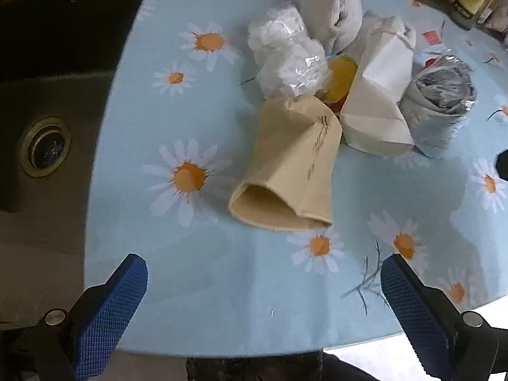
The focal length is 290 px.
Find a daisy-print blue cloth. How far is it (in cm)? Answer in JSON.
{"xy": [232, 288], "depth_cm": 18.1}
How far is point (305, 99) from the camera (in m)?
0.187
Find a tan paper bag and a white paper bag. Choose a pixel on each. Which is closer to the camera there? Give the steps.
Tan paper bag: at (284, 192), depth ≈ 15.1 cm
White paper bag: at (373, 122), depth ≈ 19.3 cm
Depths: 15.1 < 19.3
Answer: tan paper bag
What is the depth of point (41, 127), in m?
0.387
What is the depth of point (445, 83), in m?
0.183
